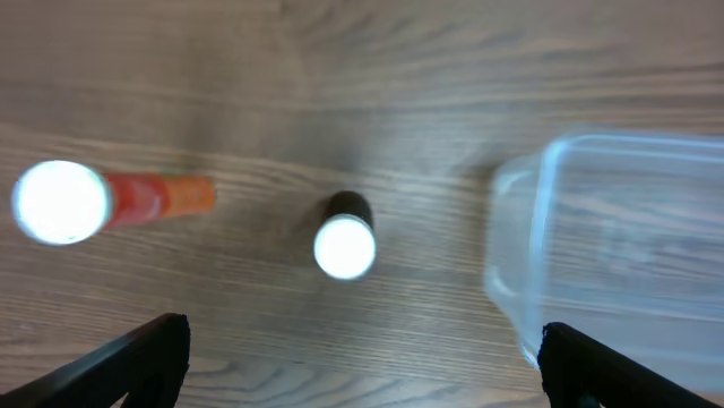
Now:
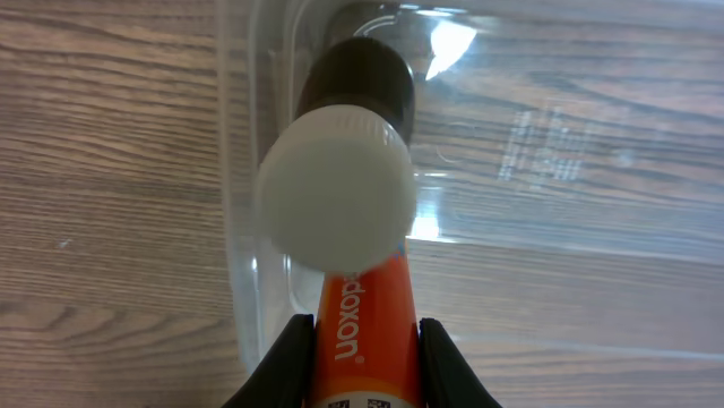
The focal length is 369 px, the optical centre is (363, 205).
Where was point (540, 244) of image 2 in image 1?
[630, 309]
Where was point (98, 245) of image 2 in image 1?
[322, 311]
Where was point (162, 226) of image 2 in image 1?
[372, 295]
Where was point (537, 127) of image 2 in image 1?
[615, 228]
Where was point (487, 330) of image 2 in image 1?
hidden
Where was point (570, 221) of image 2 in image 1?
[647, 291]
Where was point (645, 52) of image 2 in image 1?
[666, 186]
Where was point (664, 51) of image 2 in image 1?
[676, 186]
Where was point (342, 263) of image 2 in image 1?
moved
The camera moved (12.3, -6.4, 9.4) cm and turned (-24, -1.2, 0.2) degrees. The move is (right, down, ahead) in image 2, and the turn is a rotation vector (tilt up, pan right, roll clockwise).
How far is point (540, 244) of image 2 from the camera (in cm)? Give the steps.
Same point in image 1: (630, 309)
Lens distortion: small
Corrected for the turn = (630, 309) rotated by (24, 1.2, -0.2) degrees = (635, 151)
Parallax in x = 635 - 540 = 95 px
Pixels from centre = 635 - 363 = 272 px
Depth = (focal length * move right - pixels from centre * move ahead) / parallax = (369 * 12.3 - 272 * 9.4) / 95 = (4538.7 - 2556.8) / 95 = 1981.9 / 95 = 20.9 cm
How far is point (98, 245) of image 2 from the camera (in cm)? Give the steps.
Same point in image 1: (322, 311)
Lens distortion: small
Corrected for the turn = (322, 311) rotated by (24, 1.2, -0.2) degrees = (331, 153)
Parallax in x = 331 - 98 = 233 px
Pixels from centre = 331 - 363 = -32 px
Depth = (focal length * move right - pixels from centre * move ahead) / parallax = (369 * 12.3 - (-32) * 9.4) / 233 = (4538.7 - (-300.8)) / 233 = 4839.5 / 233 = 20.8 cm
